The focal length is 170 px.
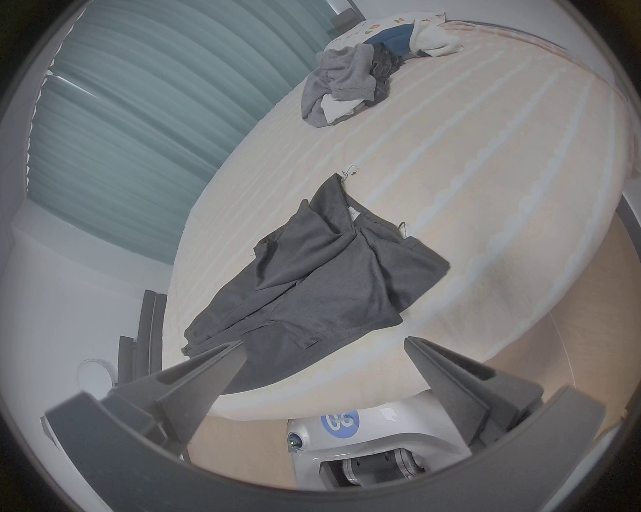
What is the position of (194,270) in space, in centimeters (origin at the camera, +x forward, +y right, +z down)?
(58.3, -48.5, 5.7)

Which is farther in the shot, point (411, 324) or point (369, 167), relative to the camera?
point (369, 167)

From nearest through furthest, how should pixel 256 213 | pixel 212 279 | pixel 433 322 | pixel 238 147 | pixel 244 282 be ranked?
1. pixel 433 322
2. pixel 244 282
3. pixel 256 213
4. pixel 212 279
5. pixel 238 147

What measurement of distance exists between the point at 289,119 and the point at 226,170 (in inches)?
21.78

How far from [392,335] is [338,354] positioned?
0.207ft

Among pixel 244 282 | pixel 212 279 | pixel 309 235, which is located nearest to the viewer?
pixel 309 235

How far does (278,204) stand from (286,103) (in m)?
0.819

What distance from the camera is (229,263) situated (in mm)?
402

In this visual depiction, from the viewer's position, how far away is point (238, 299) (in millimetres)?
305

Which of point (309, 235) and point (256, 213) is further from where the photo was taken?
point (256, 213)

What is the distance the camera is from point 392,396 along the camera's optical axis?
5.48 inches

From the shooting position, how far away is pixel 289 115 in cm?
59.3

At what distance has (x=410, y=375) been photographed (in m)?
0.131

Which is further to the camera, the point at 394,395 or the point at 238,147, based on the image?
the point at 238,147

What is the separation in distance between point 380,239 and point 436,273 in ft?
0.221

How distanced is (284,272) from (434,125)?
1.036 feet

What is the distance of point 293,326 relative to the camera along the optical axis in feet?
0.661

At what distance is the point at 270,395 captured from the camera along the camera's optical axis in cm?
20.6

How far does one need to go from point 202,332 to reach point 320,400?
1.128 feet

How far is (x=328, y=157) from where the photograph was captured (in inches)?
12.21

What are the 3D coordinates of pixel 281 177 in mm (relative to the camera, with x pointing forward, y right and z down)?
(391, -92, -187)

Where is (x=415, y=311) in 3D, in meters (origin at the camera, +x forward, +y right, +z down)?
(0.146, 0.088, 0.052)

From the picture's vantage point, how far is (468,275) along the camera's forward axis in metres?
0.128
